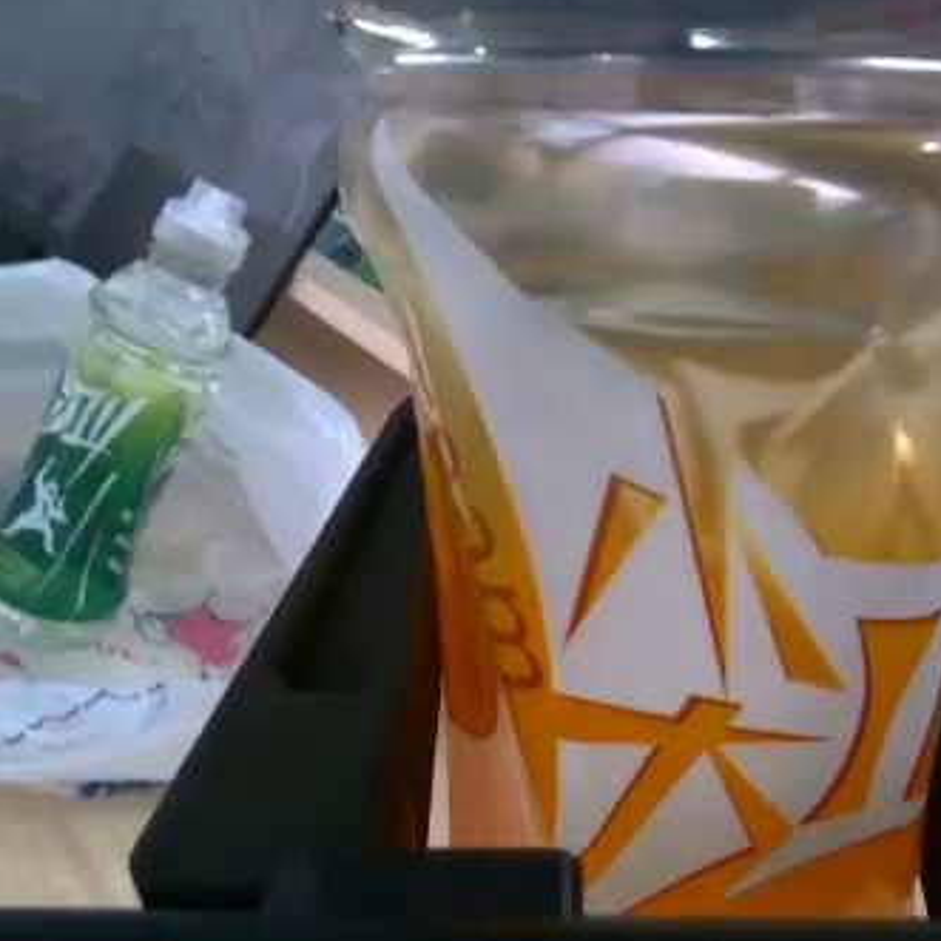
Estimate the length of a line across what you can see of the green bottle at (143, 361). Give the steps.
True size ≈ 23.0 cm
Endpoints: (26, 636), (218, 189)
Apparent size = √((218 - 26)² + (636 - 189)²) = 486 px
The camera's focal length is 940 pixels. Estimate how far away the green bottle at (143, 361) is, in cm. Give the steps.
Distance from the camera = focal length × true size / apparent size = 940 × 23.0 / 486 = 44.5 cm
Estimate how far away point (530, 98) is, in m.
0.07
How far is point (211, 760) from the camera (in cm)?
7.1
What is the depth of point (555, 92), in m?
0.07
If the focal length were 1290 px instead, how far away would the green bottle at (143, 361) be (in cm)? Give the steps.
Distance from the camera = focal length × true size / apparent size = 1290 × 23.0 / 486 = 61.0 cm
